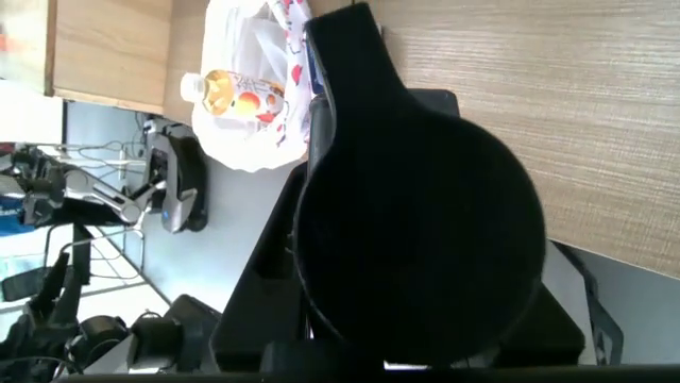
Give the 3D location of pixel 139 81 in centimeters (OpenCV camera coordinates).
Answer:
(-51.6, -28.3, 89.8)

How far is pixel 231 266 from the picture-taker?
201.8cm

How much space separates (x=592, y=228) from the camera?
31.2 cm

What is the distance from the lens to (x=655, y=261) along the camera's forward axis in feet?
0.93

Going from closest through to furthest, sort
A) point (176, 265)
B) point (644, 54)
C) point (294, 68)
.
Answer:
1. point (644, 54)
2. point (294, 68)
3. point (176, 265)

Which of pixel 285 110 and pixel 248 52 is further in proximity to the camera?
pixel 248 52

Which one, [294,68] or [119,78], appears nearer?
[294,68]

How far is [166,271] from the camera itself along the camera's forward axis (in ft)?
8.51

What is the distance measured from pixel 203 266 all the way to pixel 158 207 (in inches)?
18.52

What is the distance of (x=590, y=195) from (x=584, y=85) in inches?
3.99

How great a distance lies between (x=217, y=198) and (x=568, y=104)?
204.5cm

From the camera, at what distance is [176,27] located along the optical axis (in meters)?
0.90

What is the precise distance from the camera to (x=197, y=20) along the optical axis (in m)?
0.82

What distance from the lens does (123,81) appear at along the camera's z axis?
2.862ft

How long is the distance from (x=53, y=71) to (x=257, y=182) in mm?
1123

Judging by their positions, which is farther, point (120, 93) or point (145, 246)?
point (145, 246)

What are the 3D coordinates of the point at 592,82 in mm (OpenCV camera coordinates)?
(232, -98, 313)

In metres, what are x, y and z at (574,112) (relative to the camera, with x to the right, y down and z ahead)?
(0.222, -0.073, 0.323)

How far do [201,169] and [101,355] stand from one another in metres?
1.73

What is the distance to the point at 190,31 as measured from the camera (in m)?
0.84

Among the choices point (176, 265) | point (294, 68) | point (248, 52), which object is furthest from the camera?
point (176, 265)

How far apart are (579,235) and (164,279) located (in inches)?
111.95

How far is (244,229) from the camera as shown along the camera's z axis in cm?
193.3
